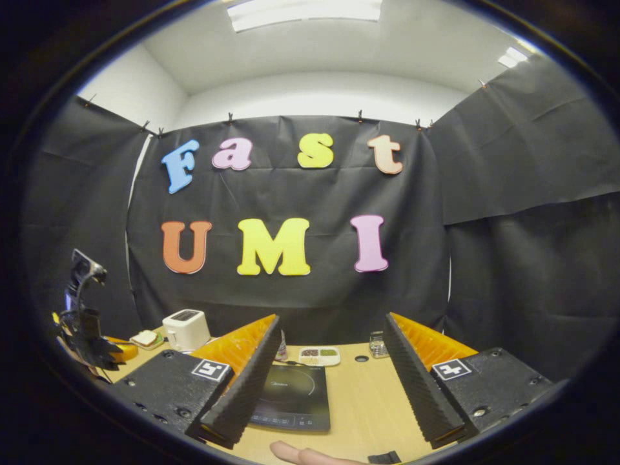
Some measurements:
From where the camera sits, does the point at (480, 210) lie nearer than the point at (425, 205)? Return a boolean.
true
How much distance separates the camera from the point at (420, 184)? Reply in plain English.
It's roughly 100.5cm from the lens.
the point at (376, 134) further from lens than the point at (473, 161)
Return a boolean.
true
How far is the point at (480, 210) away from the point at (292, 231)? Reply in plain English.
roughly 90.0cm
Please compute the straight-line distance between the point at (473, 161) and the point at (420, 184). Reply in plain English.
Estimated: 35.4cm.
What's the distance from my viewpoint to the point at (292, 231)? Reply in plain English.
I'd estimate 102.6cm.
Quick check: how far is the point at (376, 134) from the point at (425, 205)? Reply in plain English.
They're about 58.8cm apart.
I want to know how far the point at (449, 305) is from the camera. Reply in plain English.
Around 83.4cm.
